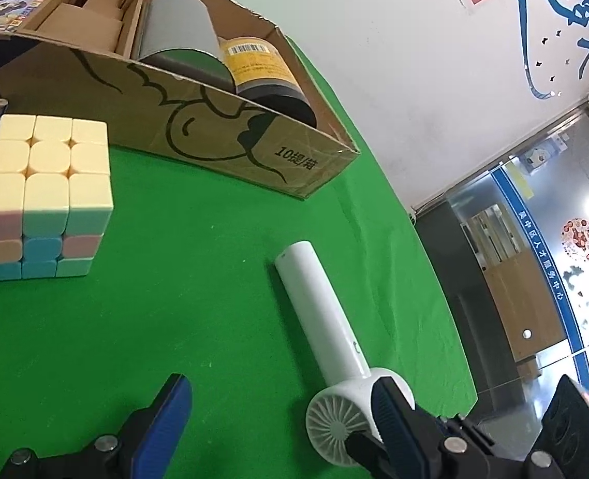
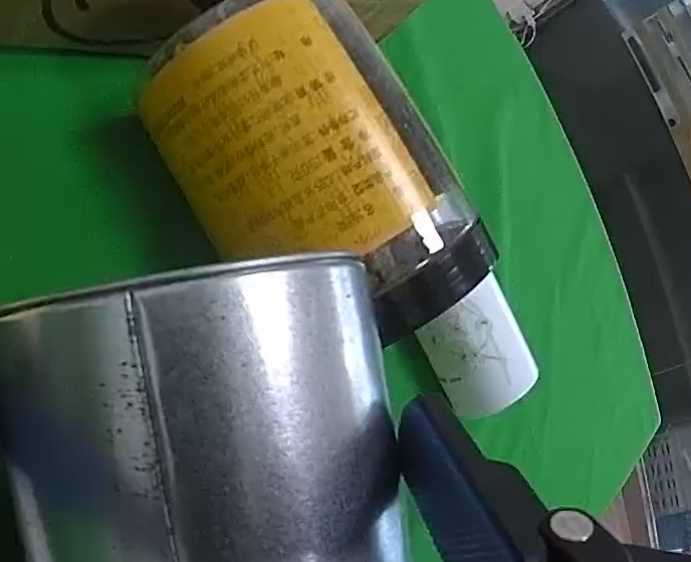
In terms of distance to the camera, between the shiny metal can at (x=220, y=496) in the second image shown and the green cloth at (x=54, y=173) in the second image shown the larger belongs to the green cloth.
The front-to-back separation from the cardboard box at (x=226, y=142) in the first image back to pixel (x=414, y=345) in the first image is 124 mm.
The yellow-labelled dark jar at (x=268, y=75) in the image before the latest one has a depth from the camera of 216 mm.
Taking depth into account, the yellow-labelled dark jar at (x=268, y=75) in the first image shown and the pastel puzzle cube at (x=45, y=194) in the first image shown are 179 mm apart.
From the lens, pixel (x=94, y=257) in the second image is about 199 mm away.
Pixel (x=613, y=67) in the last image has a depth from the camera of 2055 mm.
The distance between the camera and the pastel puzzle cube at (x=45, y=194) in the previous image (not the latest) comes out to 86 mm.
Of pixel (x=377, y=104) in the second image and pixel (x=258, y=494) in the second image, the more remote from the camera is pixel (x=377, y=104) in the second image.
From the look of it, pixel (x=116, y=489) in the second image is 105 mm from the camera.
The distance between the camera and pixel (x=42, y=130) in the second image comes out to 198 mm.
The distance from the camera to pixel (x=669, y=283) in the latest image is 2057 mm.
